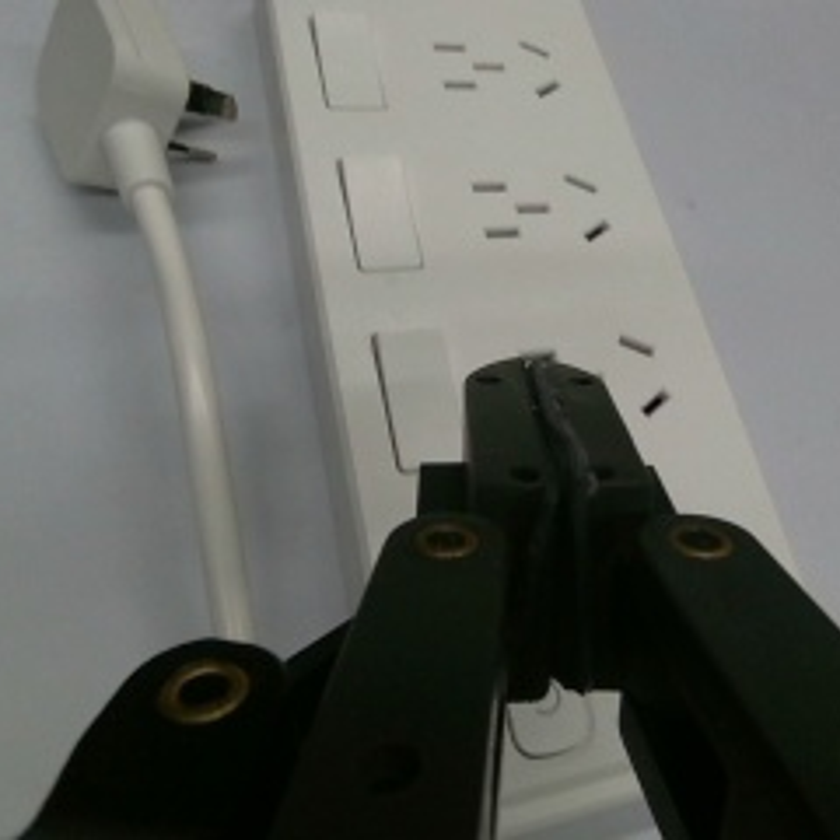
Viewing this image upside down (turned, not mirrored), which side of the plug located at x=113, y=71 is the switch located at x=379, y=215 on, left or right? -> Left.
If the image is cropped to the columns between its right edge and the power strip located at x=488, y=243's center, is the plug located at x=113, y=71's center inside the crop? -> No.
